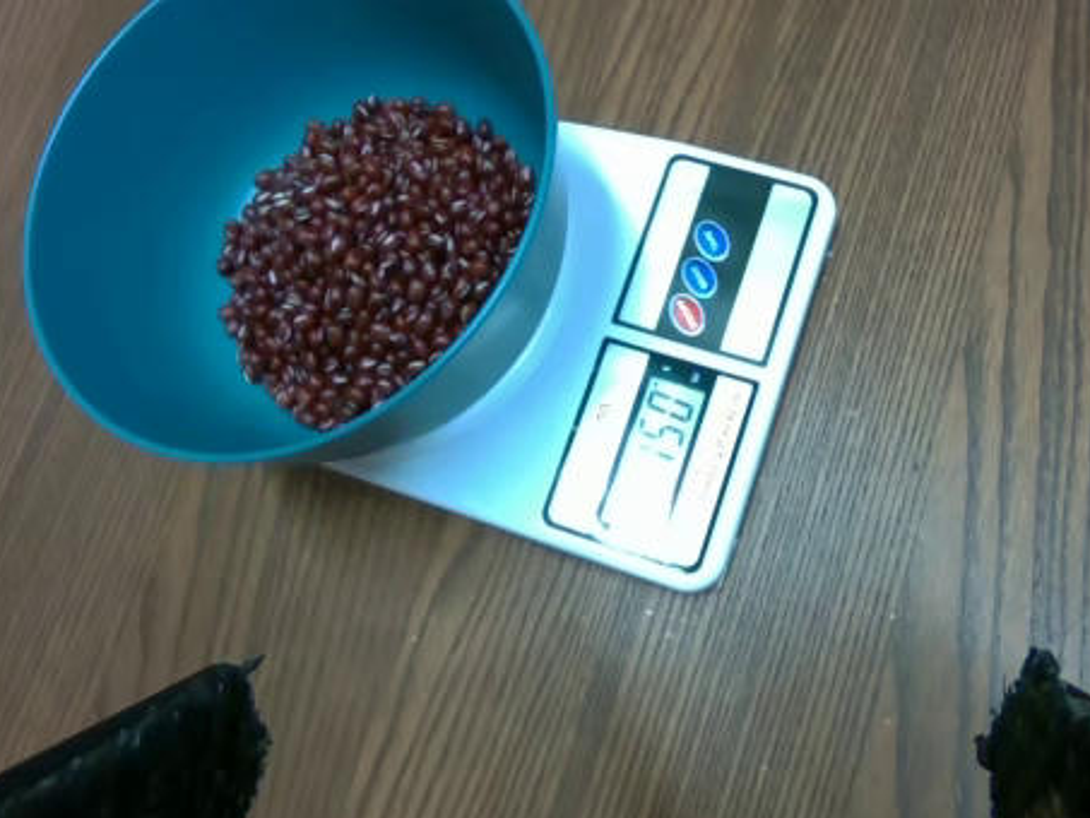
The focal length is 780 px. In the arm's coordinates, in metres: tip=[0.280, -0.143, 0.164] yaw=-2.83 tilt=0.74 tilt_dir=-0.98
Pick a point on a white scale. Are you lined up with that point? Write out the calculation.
White scale: pixel (600, 458)
Where the gripper would land if it went straight down: (760, 663)
Offset right in the picture ≈ -0.051 m
Offset up in the picture ≈ 0.067 m
Picture right, in the arm's axes = (cos(yaw), sin(yaw)) = (cos(-2.83), sin(-2.83)) = (-0.952, -0.307)
Picture up, in the arm's axes = (-sin(yaw), cos(yaw)) = (0.307, -0.952)
Move = offset right × picture right + offset up × picture up = -0.051 × (-0.952, -0.307) + 0.067 × (0.307, -0.952) = (0.069, -0.048) m
New position = tip + move = (0.280, -0.143) + (0.069, -0.048) = (0.349, -0.191) m
Length of the move = √(0.069² + (-0.048)²) = 0.084 m
Lined up (within 0.02 m)? 0.084 ≥ 0.02, so no
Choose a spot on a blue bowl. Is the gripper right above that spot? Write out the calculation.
Blue bowl: pixel (220, 70)
Where the gripper would land if it went straight down: (760, 663)
Offset right in the picture ≈ -0.171 m
Offset up in the picture ≈ 0.191 m
Picture right, in the arm's axes = (cos(yaw), sin(yaw)) = (cos(-2.83), sin(-2.83)) = (-0.952, -0.307)
Picture up, in the arm's axes = (-sin(yaw), cos(yaw)) = (0.307, -0.952)
Move = offset right × picture right + offset up × picture up = -0.171 × (-0.952, -0.307) + 0.191 × (0.307, -0.952) = (0.221, -0.129) m
New position = tip + move = (0.280, -0.143) + (0.221, -0.129) = (0.501, -0.272) m
Length of the move = √(0.221² + (-0.129)²) = 0.256 m
Lined up (within 0.02 m)? 0.256 ≥ 0.02, so no
